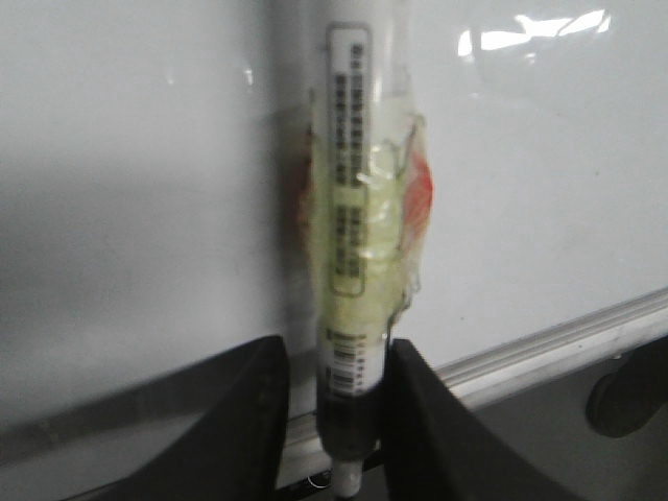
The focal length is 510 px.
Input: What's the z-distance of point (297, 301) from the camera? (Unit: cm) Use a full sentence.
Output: The distance from the camera to point (297, 301) is 11.2 centimeters.
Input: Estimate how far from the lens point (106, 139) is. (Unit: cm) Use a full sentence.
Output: In this image, the depth of point (106, 139) is roughly 8.8 centimeters.
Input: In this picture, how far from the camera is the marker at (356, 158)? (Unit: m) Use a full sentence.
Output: The z-distance from the camera to the marker at (356, 158) is 0.084 meters.
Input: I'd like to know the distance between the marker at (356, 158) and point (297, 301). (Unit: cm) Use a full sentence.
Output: A string stretched from the marker at (356, 158) to point (297, 301) would measure 4.1 centimeters.
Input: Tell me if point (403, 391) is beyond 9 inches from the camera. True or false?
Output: False.
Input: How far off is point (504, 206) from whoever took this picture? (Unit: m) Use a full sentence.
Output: The camera sees point (504, 206) at a depth of 0.128 meters.
